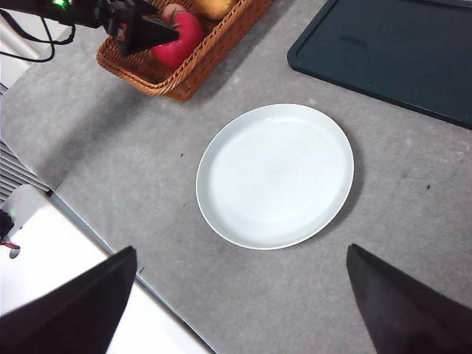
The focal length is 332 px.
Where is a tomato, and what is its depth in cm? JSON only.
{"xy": [181, 33], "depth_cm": 46.2}
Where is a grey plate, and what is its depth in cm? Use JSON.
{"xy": [273, 173], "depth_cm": 39.3}
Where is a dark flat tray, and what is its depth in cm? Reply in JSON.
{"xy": [391, 52], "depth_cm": 41.1}
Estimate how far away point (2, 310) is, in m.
0.443
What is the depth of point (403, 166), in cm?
34.9
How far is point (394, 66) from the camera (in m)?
0.400
